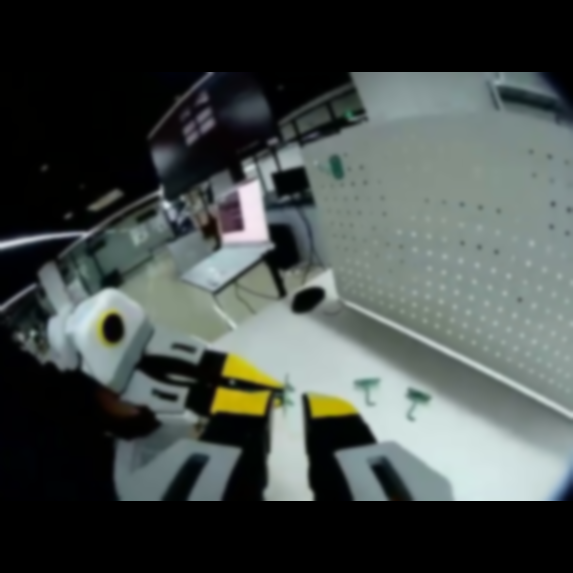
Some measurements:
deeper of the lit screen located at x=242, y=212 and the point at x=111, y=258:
the point at x=111, y=258
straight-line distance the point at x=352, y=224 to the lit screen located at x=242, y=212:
0.495 m
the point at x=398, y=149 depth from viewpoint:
0.216 m
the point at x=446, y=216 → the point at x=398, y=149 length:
0.109 m
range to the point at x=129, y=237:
4.707 m
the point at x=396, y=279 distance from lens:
0.341 m
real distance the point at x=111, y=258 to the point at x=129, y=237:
0.800 m
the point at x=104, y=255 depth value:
4.374 m
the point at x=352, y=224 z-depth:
0.368 m
